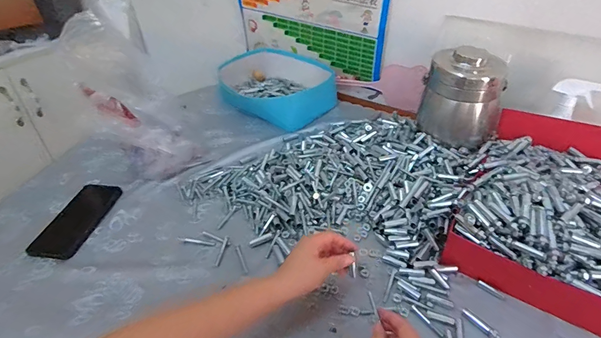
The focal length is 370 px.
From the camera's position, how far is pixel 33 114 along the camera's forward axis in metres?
1.320

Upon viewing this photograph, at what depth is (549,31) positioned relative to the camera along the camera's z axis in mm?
767

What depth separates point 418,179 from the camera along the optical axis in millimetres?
682

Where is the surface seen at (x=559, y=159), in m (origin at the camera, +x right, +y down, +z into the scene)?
(0.509, -0.018, 0.678)

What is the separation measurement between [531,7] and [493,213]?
54.8 cm

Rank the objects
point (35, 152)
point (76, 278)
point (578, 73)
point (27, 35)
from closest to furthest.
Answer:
point (76, 278) < point (578, 73) < point (27, 35) < point (35, 152)

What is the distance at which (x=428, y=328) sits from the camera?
509 mm

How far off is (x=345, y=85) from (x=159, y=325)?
809 millimetres

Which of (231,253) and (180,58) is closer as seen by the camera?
(231,253)

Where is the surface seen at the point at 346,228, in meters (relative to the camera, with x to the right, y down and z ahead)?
(0.086, 0.107, 0.666)

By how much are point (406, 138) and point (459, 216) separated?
28.6 cm

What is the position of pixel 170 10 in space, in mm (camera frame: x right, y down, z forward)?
(-442, -543, 1271)

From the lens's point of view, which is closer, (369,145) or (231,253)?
(231,253)

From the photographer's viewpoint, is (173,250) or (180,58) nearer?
(173,250)

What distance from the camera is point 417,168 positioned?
2.358ft

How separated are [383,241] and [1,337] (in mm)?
557

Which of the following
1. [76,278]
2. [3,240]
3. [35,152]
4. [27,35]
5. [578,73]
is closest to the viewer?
[76,278]

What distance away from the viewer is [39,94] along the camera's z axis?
1300 mm

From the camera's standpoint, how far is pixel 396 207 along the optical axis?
2.124 ft

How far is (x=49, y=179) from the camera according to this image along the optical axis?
2.643ft

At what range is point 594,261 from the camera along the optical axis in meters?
0.472

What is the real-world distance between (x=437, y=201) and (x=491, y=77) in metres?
0.268

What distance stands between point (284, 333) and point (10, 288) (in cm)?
41.7
